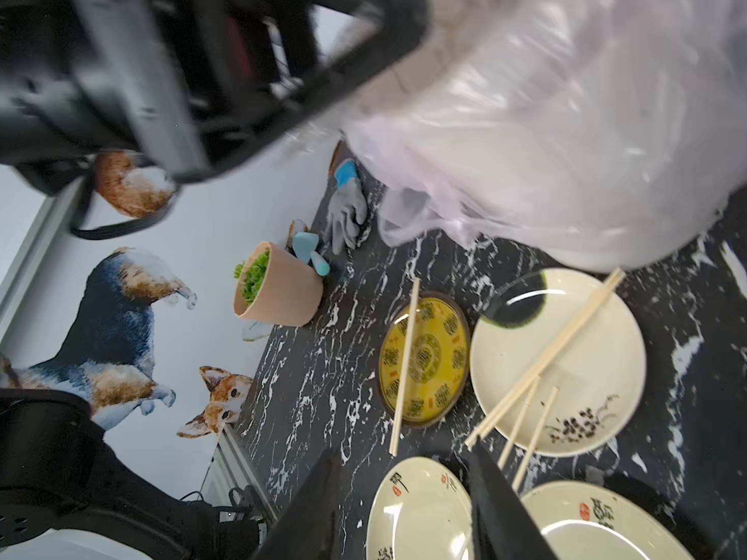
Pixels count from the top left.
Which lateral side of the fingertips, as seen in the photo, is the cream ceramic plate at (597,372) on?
right
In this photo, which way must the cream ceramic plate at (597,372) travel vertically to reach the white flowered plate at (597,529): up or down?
down
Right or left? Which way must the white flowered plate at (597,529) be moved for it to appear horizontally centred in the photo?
left
